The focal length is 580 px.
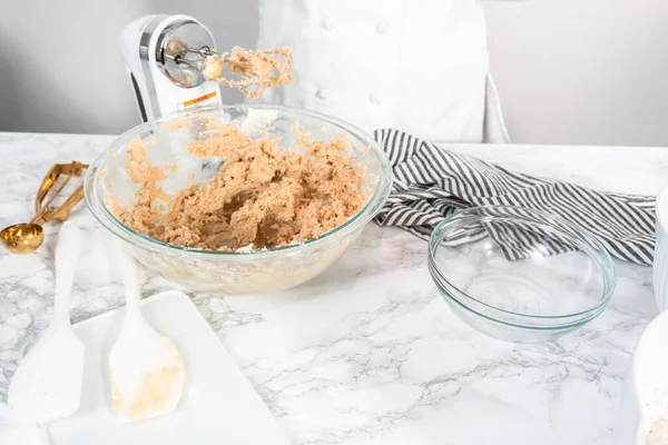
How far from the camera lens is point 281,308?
0.62 m

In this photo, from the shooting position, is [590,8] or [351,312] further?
[590,8]

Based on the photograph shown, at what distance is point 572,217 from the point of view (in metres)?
0.72

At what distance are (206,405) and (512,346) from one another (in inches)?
11.8

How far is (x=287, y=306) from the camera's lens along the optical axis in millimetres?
622

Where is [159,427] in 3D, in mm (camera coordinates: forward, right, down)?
(491, -147, 173)

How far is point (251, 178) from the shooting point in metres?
0.72

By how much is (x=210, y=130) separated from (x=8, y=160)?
362 millimetres

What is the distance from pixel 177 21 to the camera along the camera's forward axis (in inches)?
26.6

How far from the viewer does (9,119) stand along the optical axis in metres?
1.49

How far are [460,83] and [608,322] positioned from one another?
559mm

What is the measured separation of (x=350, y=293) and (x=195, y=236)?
0.61 ft

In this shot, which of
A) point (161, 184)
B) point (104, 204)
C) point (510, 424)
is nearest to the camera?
point (510, 424)

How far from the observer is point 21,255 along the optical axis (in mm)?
688

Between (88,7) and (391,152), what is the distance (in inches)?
34.0

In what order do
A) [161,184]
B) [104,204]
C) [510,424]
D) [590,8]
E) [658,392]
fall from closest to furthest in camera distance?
[658,392] → [510,424] → [104,204] → [161,184] → [590,8]

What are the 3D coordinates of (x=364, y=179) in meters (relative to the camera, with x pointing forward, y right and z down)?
(0.68, 0.04, -0.05)

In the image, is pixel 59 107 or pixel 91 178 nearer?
pixel 91 178

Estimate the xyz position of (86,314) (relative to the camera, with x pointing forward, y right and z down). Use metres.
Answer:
(0.61, -0.26, 0.10)

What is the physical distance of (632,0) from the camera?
123 centimetres

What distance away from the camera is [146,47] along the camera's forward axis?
2.21ft

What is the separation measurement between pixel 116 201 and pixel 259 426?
31 cm

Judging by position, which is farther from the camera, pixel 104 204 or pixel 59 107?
pixel 59 107
